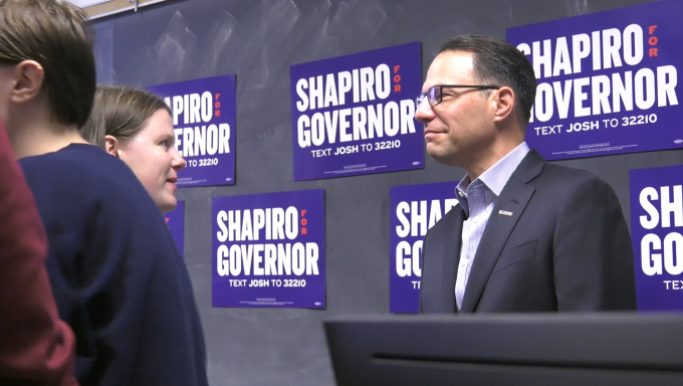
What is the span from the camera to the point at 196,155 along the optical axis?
355 centimetres

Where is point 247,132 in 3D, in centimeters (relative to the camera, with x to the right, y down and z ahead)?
(-46, -30, 340)

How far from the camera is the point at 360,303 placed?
9.84 ft

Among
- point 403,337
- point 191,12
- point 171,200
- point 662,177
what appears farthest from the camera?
point 191,12

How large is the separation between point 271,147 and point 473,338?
2786mm

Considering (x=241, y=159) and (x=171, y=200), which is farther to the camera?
(x=241, y=159)

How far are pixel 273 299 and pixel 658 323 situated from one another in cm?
282

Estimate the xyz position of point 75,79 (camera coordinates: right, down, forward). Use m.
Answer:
(-0.38, -0.16, 1.00)

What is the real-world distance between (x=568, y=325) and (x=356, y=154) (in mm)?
2535

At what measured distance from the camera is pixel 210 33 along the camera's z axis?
11.7 feet

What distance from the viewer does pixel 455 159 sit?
6.54 ft

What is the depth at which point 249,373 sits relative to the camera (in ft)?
10.9

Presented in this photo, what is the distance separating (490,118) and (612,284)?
570 millimetres

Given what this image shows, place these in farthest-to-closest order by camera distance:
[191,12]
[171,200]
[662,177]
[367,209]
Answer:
1. [191,12]
2. [367,209]
3. [662,177]
4. [171,200]

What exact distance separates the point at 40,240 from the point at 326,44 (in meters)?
2.69

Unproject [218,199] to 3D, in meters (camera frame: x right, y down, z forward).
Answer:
(-0.61, 0.03, 3.45)

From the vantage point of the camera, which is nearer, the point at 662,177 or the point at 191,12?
the point at 662,177

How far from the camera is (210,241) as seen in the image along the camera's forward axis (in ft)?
11.3

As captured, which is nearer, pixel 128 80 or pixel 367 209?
pixel 367 209

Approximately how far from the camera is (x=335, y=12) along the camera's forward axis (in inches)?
125

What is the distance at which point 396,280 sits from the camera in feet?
9.51

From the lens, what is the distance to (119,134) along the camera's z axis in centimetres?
166

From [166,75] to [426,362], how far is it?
335cm
